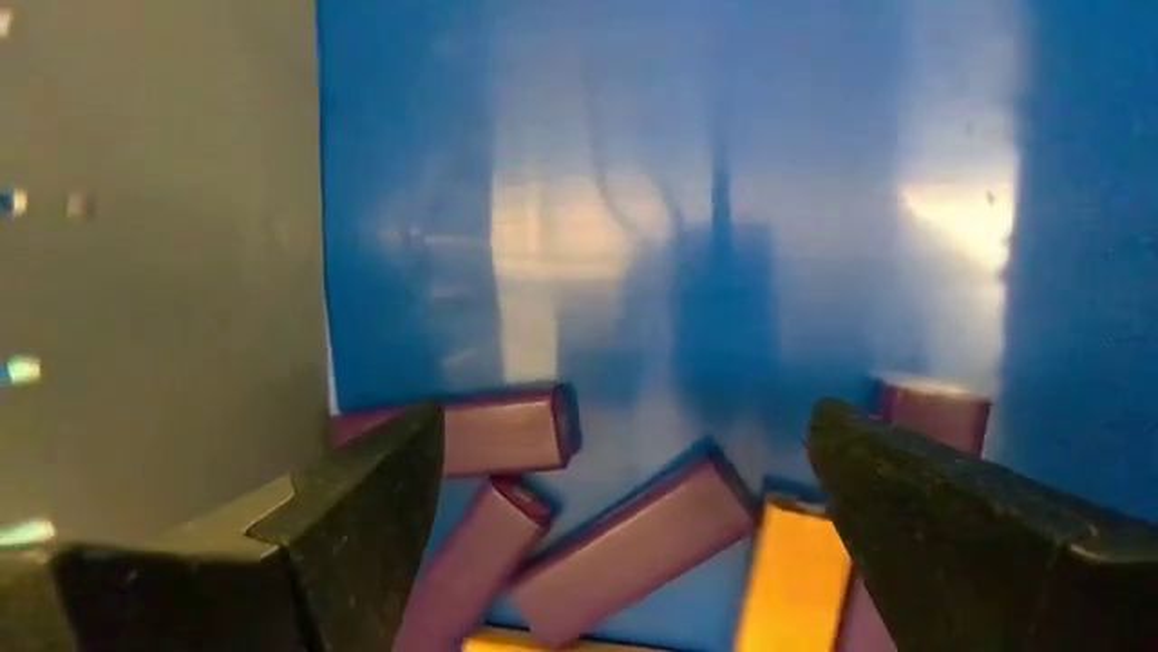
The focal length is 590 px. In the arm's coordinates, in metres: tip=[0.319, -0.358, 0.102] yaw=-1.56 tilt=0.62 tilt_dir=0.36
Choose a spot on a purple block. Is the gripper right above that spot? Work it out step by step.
Purple block: at (690, 517)
Going straight down, the gripper lands at: (672, 439)
Error right in the image ≈ 0.005 m
Error up in the image ≈ -0.022 m
Image right, in the arm's axes = (cos(yaw), sin(yaw)) = (cos(-1.56), sin(-1.56)) = (0.011, -1.000)
Image up, in the arm's axes = (-sin(yaw), cos(yaw)) = (1.000, 0.011)
Move = error right × image right + error up × image up = 0.005 × (0.011, -1.000) + (-0.022) × (1.000, 0.011) = (-0.022, -0.005) m
Goal = tip + move = (0.319, -0.358) + (-0.022, -0.005) = (0.297, -0.363) m
Distance to move = √((-0.022)² + (-0.005)²) = 0.023 m
Lined up (within 0.02 m)? 0.023 ≥ 0.02, so no
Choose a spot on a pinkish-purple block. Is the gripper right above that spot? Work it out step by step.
Pinkish-purple block: at (512, 437)
Going straight down, the gripper lands at: (672, 439)
Error right in the image ≈ -0.047 m
Error up in the image ≈ 0.001 m
Image right, in the arm's axes = (cos(yaw), sin(yaw)) = (cos(-1.56), sin(-1.56)) = (0.011, -1.000)
Image up, in the arm's axes = (-sin(yaw), cos(yaw)) = (1.000, 0.011)
Move = error right × image right + error up × image up = -0.047 × (0.011, -1.000) + 0.001 × (1.000, 0.011) = (0.000, 0.047) m
Goal = tip + move = (0.319, -0.358) + (0.000, 0.047) = (0.319, -0.311) m
Distance to move = √(0.000² + 0.047²) = 0.047 m
Lined up (within 0.02 m)? 0.047 ≥ 0.02, so no
